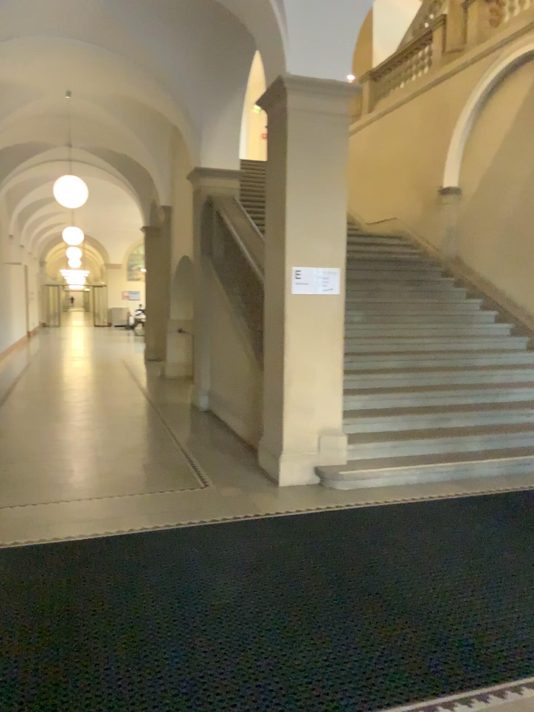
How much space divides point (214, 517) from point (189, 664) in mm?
1660

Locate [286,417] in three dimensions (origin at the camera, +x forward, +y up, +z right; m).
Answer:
(4.86, -0.57, 0.17)

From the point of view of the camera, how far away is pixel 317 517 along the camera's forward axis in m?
4.17

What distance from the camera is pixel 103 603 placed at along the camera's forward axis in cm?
297

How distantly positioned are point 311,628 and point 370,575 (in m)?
0.65

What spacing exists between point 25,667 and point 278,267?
3331mm

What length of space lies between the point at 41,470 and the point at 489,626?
357 cm

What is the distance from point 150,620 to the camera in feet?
9.28

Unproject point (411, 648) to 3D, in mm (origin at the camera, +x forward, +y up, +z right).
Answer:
(2645, -1351, 657)

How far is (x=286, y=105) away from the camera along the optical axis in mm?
4664

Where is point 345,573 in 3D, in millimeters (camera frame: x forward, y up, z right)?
(3336, -1277, 449)

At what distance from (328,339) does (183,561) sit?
7.29 ft

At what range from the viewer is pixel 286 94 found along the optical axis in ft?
15.2

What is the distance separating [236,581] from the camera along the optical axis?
322 centimetres

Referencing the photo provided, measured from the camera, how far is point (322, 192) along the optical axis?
4.79 metres

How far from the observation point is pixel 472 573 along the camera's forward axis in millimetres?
3365

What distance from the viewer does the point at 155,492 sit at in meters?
4.58
